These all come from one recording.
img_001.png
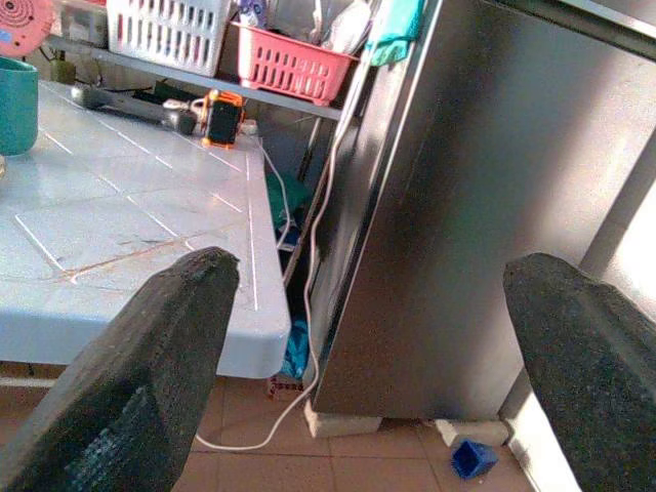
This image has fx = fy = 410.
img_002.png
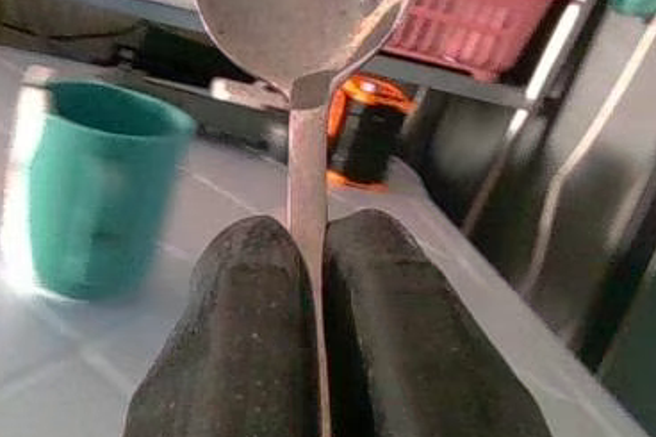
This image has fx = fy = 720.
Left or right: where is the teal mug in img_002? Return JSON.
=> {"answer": "left"}
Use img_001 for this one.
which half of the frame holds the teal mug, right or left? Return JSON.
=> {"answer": "left"}
